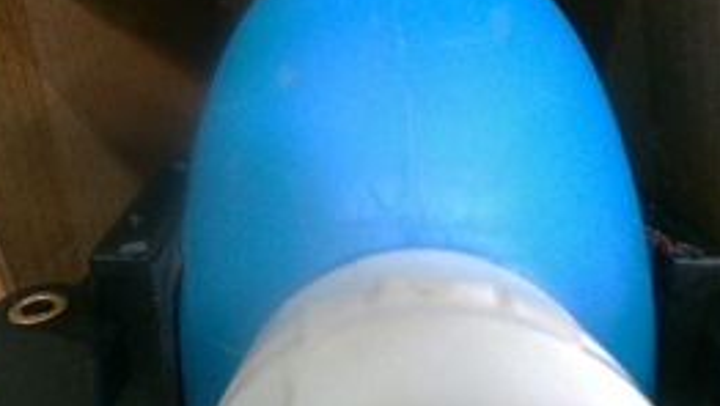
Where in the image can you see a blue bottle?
(416, 168)

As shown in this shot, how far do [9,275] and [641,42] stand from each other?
8.4 cm

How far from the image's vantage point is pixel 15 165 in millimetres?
80

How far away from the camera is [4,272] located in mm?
67

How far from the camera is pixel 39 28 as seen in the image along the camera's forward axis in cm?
9.1

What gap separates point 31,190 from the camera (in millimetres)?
83

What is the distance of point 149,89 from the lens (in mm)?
121

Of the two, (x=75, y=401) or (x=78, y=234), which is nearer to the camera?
(x=75, y=401)

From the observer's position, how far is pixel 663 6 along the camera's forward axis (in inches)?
3.21

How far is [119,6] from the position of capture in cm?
11.8

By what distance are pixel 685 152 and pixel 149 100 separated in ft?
0.313

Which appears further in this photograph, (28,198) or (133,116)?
(133,116)

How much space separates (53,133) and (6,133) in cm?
1.2

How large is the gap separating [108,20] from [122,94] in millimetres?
15

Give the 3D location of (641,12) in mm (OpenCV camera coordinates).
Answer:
(38, -26, 81)

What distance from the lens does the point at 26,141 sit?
0.273 ft

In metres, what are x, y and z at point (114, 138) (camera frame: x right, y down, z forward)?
(-0.044, -0.011, 0.102)

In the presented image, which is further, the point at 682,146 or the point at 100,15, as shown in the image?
the point at 100,15
